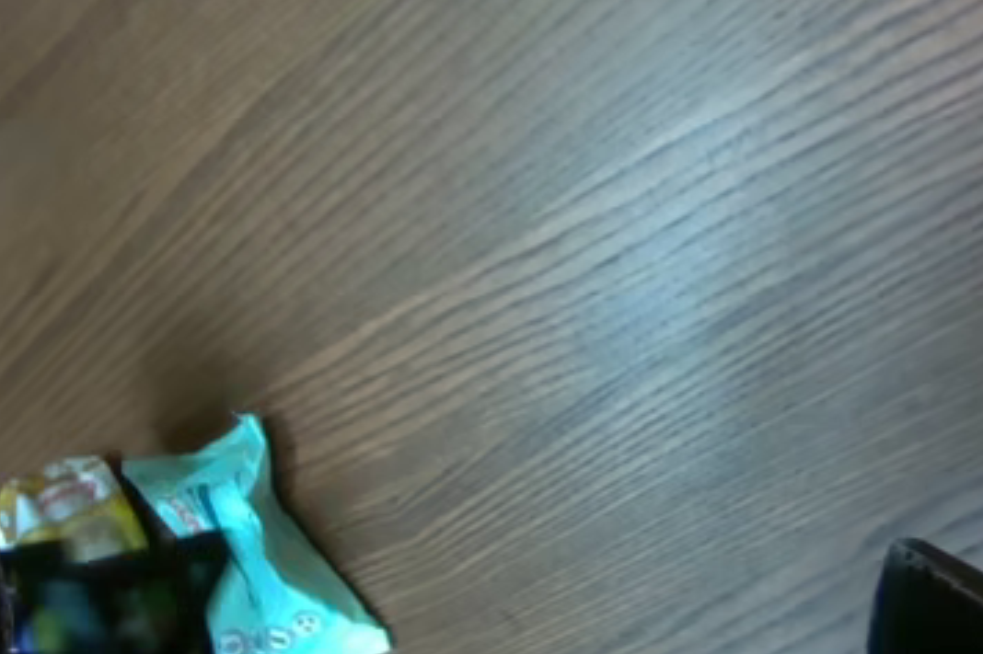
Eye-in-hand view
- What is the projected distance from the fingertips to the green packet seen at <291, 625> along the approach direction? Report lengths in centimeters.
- In the gripper's forward direction, the gap from the tips to the green packet seen at <291, 625> measures 21.8 cm.
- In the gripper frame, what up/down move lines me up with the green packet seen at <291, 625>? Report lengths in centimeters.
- The up/down offset of the green packet seen at <291, 625> from the tool axis, in the gripper frame, is 23.9 cm down.
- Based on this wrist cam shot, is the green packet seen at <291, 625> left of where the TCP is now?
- Yep
